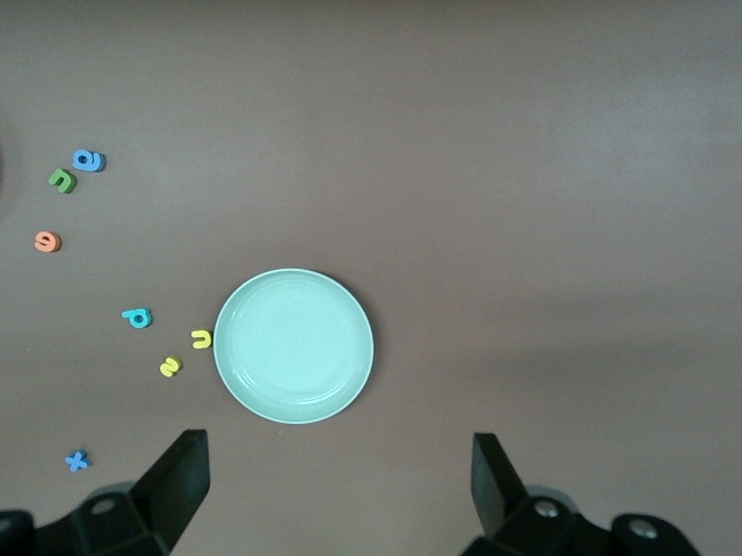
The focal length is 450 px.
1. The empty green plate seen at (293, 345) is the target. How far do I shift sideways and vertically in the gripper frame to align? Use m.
Left by 0.087 meters and down by 0.072 meters
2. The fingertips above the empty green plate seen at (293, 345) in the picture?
No
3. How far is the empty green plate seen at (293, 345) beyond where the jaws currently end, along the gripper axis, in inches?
15.9 inches
